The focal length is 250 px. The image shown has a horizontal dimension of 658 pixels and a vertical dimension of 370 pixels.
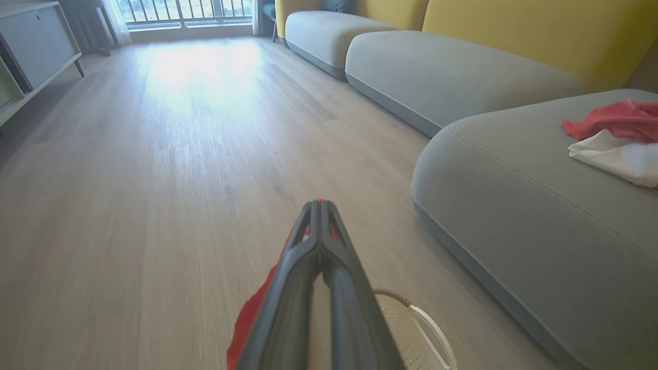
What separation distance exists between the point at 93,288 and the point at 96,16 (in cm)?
282.6

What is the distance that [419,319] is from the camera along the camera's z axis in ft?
1.399

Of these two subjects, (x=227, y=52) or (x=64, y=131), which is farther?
(x=227, y=52)

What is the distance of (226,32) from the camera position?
302.8 centimetres

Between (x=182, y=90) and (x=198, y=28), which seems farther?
(x=198, y=28)

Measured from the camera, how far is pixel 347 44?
1.664 m

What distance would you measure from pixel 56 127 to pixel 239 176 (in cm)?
108.6

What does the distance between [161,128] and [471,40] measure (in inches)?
68.42

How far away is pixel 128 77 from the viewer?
1809mm

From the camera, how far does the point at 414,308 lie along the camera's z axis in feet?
1.424

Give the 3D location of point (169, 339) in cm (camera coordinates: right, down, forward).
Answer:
(-33.9, 35.4, 52.9)

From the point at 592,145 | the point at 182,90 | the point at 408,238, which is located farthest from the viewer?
the point at 182,90

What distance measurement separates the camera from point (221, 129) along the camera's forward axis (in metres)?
1.254

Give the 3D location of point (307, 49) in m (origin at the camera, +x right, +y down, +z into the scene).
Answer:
(-0.160, -1.057, 2.071)

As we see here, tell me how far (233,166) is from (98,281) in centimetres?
55.0

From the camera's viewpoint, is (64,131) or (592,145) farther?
(64,131)

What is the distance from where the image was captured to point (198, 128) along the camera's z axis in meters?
1.255

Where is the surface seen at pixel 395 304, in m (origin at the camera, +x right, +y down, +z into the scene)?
(0.128, 0.240, 0.465)

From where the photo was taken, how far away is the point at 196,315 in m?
0.573

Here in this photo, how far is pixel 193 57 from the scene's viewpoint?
2279mm

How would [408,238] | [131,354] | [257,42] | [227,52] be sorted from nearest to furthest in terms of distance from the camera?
[131,354] < [408,238] < [227,52] < [257,42]

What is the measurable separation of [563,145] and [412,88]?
771 millimetres

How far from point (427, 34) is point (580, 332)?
5.074 feet
